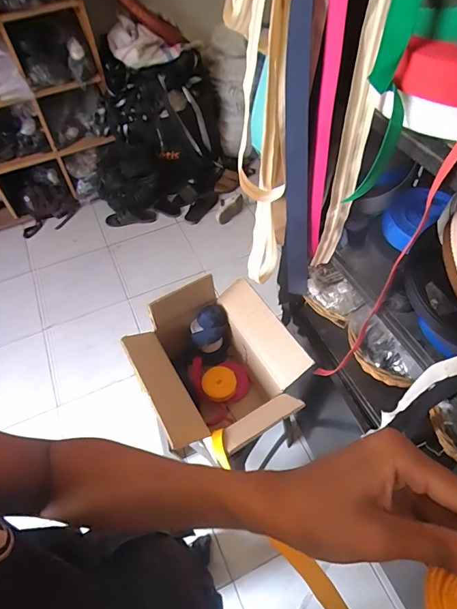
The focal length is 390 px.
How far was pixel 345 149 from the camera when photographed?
475 mm

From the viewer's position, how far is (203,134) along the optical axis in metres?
2.115

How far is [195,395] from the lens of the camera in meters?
1.040

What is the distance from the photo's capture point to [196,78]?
195.6 cm

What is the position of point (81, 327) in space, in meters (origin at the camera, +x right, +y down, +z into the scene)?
(-0.655, 0.100, 1.723)

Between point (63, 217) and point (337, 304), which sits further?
point (63, 217)

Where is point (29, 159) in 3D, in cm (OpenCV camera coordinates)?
(-96.7, -70.3, 188.0)

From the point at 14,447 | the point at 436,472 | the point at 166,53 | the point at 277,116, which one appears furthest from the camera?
the point at 166,53

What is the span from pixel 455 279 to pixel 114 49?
194.0 centimetres

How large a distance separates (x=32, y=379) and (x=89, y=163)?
3.692 ft

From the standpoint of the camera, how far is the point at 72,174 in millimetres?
2028

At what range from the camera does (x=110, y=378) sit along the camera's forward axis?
1.580 metres

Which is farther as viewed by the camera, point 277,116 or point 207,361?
point 207,361

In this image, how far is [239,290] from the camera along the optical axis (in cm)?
95.0

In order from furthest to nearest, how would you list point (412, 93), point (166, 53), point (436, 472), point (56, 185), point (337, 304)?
point (56, 185), point (166, 53), point (337, 304), point (412, 93), point (436, 472)

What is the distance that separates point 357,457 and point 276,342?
672 millimetres

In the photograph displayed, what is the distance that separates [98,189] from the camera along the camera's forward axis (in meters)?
2.063

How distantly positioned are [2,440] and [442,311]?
0.499m

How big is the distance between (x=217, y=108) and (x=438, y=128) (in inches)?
77.38

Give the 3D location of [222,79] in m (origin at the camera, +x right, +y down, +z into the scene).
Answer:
(-0.035, -1.202, 2.064)

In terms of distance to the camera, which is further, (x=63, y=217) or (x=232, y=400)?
(x=63, y=217)

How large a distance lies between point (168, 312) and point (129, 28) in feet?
4.869

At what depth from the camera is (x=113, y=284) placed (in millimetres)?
1970
